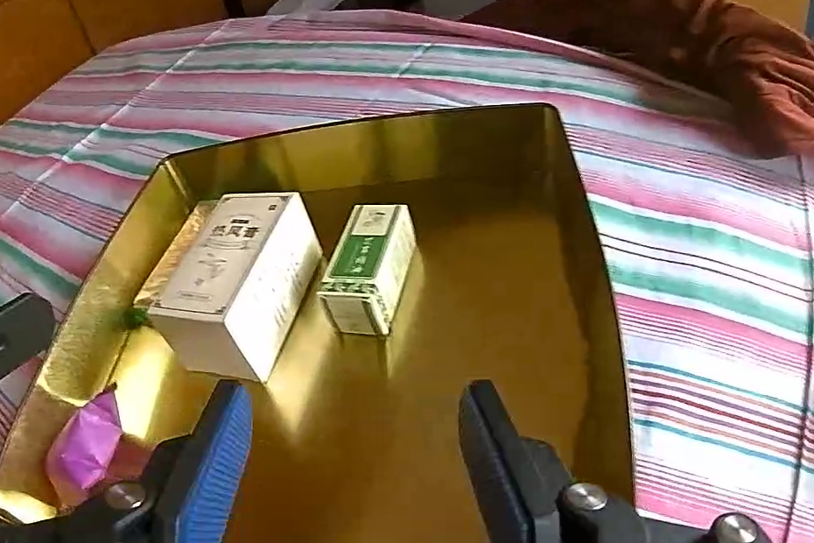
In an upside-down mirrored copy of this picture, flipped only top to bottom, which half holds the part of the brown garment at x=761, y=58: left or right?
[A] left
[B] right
B

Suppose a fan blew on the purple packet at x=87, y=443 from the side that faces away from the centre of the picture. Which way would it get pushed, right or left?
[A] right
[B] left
A

